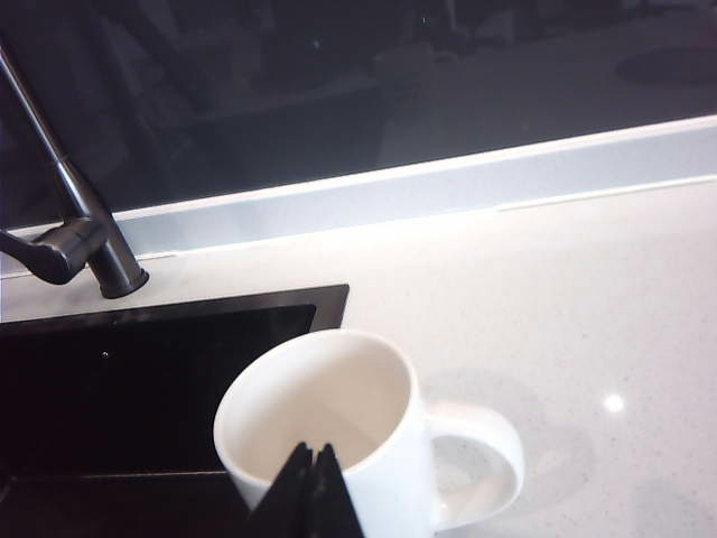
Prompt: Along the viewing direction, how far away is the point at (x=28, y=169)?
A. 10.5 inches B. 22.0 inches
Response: B. 22.0 inches

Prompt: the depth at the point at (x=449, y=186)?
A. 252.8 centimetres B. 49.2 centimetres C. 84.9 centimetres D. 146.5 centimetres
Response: B. 49.2 centimetres

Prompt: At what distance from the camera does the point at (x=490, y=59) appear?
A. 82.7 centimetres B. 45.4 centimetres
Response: B. 45.4 centimetres

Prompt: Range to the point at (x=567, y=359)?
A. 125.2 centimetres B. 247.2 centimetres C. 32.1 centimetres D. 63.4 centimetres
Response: C. 32.1 centimetres

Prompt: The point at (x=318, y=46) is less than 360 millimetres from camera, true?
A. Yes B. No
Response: B. No

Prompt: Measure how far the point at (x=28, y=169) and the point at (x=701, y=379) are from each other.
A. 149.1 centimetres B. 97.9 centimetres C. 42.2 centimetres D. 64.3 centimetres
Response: D. 64.3 centimetres

